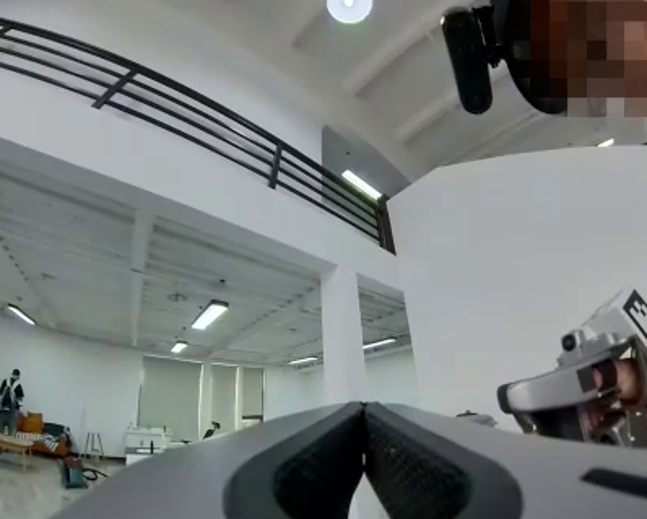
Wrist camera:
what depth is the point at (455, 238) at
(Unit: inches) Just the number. 88.9
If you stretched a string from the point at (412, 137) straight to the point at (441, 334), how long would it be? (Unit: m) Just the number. 4.538
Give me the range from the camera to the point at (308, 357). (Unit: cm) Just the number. 589.9
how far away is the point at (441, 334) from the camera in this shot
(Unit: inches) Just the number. 81.5
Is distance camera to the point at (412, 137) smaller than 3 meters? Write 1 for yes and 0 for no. 0
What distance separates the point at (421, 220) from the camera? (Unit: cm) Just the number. 266.4
